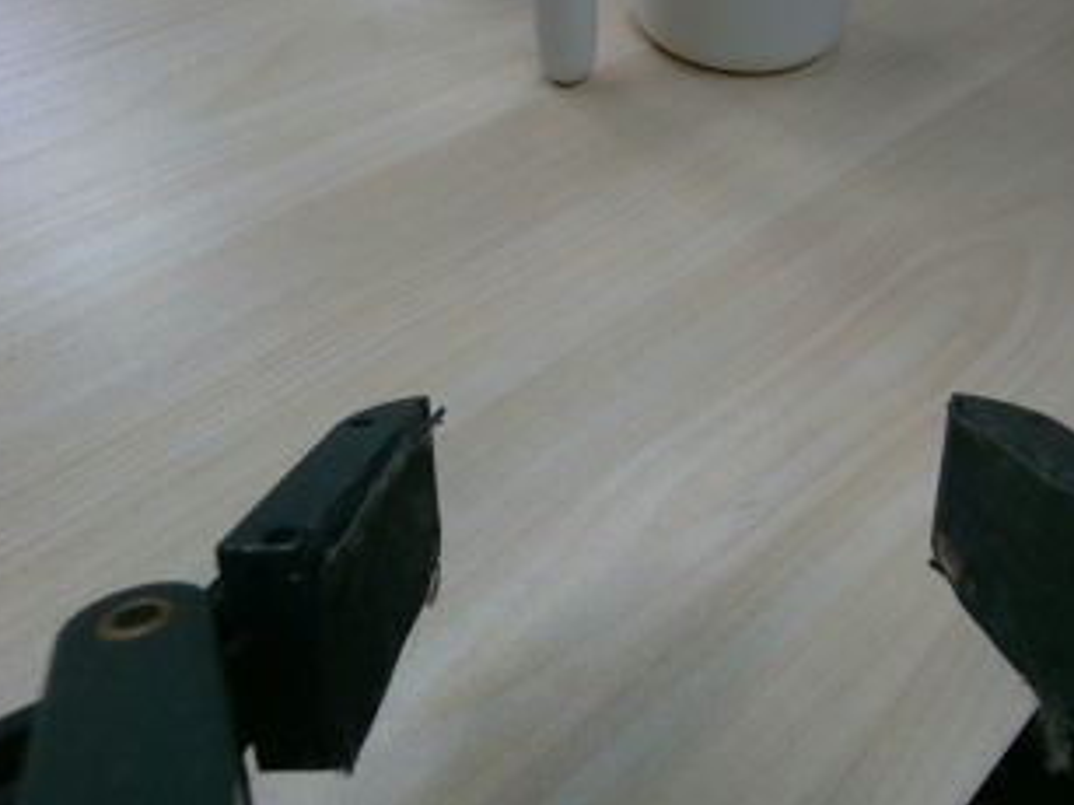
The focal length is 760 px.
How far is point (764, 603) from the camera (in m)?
0.137
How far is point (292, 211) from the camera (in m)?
0.190
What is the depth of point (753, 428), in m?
0.159
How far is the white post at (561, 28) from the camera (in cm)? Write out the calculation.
Physical span ≈ 1.7 cm
Endpoints: (537, 28), (596, 28)
Apparent span = 596 - 537 = 59 px
Depth = focal length · physical span / apparent span = 760 · 1.7 / 59 = 21.9 cm
